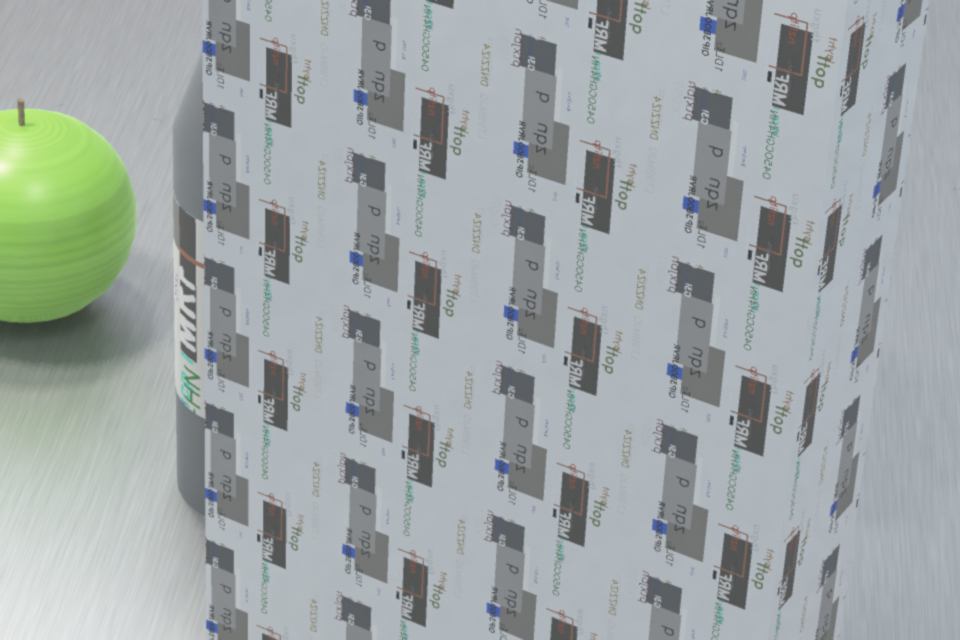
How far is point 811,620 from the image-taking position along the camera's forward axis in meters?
0.806

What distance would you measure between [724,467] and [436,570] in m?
0.114

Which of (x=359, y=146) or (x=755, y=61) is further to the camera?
(x=359, y=146)

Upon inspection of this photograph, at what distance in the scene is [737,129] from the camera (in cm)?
70.9

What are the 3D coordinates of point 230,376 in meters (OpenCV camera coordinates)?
(-0.075, 0.017, 0.843)

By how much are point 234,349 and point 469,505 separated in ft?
0.283

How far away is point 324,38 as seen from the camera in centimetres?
76.7

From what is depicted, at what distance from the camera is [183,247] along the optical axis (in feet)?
3.004

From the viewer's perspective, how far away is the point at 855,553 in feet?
3.151

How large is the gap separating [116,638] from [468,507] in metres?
0.151

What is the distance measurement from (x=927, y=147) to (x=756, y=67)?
1.756ft

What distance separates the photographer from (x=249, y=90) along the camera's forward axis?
0.790m

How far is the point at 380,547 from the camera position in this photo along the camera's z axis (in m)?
0.841

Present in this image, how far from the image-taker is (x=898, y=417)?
103.4 centimetres

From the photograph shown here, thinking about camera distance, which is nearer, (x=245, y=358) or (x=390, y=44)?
(x=390, y=44)

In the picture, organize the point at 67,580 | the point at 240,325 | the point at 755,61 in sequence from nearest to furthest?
the point at 755,61 → the point at 240,325 → the point at 67,580

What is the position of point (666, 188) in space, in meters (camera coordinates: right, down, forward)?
(0.048, -0.034, 0.728)

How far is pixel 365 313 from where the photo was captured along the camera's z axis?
80.3 cm

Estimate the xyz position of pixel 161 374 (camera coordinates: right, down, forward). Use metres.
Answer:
(-0.117, 0.020, 1.036)

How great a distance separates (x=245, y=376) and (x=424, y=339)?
0.071 metres

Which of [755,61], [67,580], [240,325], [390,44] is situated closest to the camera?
[755,61]

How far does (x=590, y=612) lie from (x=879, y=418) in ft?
0.846

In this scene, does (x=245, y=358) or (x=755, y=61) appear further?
(x=245, y=358)
